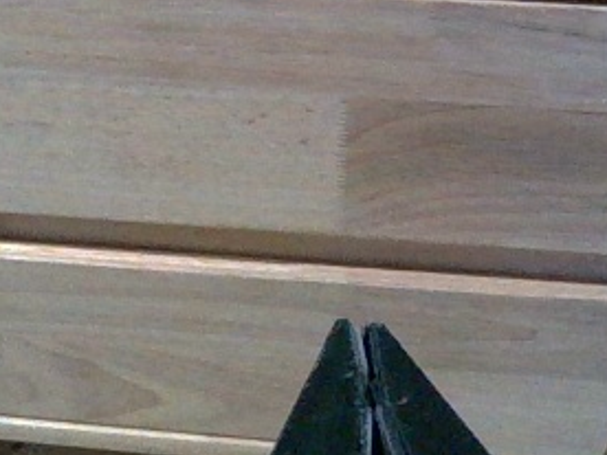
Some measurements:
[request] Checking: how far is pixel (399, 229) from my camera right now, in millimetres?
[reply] 448 millimetres or so.
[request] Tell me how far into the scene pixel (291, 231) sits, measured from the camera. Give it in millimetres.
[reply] Close to 462 millimetres.
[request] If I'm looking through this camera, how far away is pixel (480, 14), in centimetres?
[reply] The camera is 37.8 centimetres from pixel (480, 14).
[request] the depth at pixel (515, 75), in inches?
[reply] Close to 15.5 inches.
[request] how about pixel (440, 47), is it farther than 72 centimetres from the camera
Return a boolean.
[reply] False
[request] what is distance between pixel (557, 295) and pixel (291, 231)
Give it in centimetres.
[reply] Roughly 14.3 centimetres.
